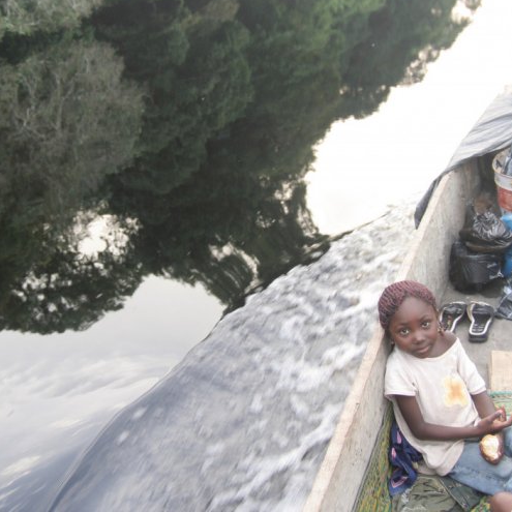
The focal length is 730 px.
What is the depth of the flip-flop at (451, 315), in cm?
541.8
